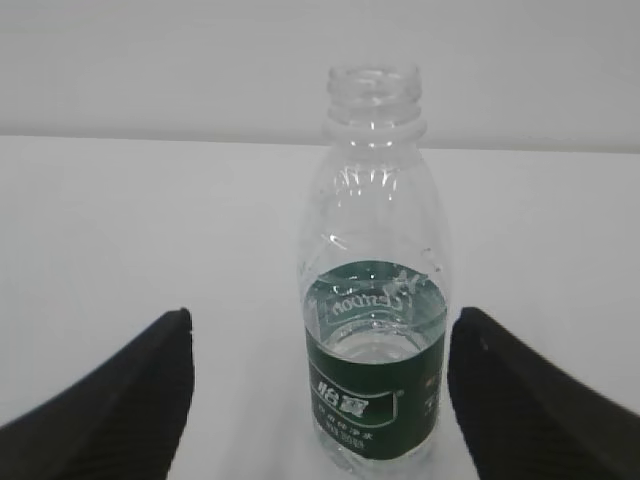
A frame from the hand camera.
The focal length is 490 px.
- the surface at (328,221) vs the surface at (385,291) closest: the surface at (385,291)
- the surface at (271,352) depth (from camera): 11 inches
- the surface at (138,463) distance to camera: 3 inches
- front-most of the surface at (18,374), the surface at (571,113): the surface at (18,374)
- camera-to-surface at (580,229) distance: 15 inches
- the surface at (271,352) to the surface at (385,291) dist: 5 inches
